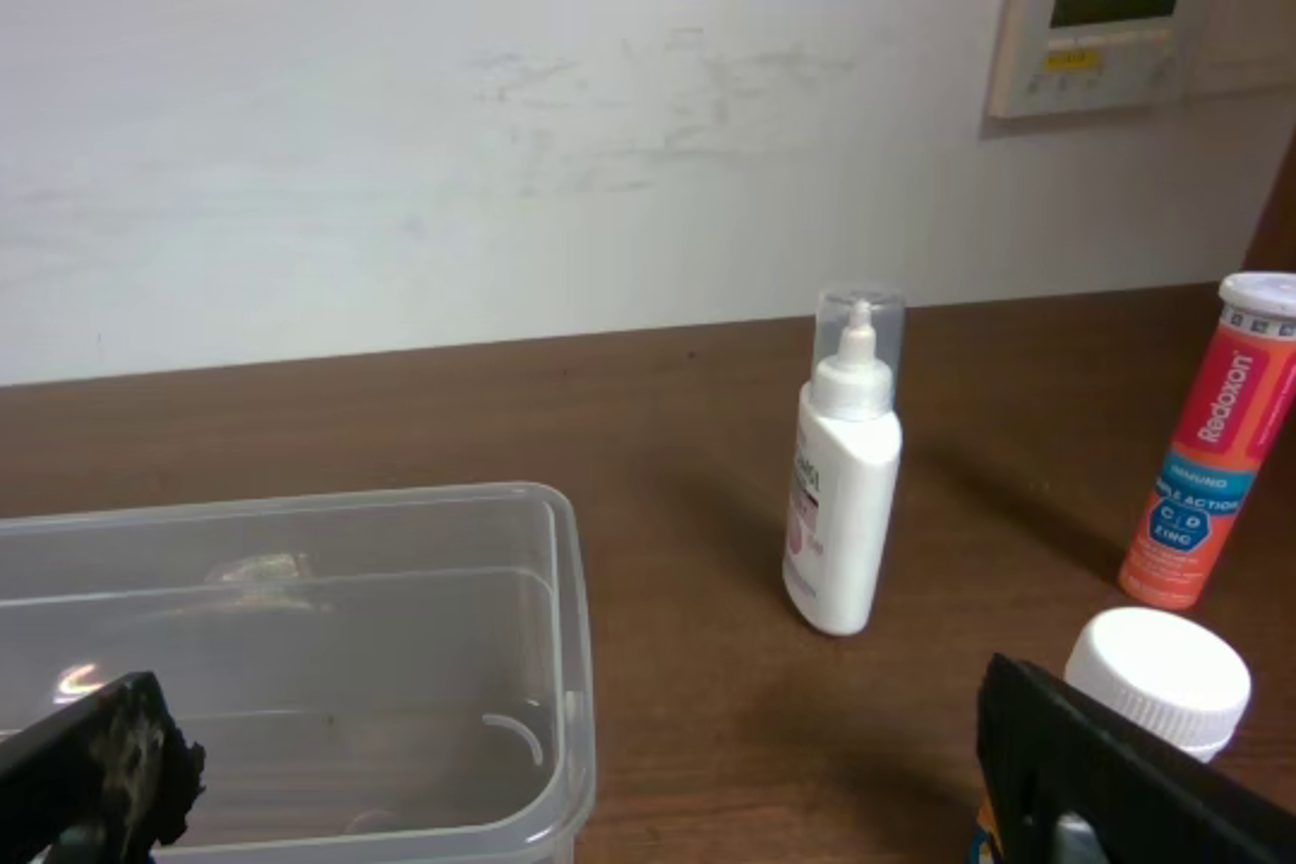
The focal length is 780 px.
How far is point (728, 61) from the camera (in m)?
0.531
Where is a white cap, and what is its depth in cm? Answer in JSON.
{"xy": [1150, 661], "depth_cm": 16.7}
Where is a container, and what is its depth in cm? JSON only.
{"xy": [1256, 363], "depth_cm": 26.8}
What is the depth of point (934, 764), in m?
0.271
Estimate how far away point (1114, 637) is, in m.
0.174
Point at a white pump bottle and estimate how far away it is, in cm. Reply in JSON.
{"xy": [850, 428], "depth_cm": 28.1}
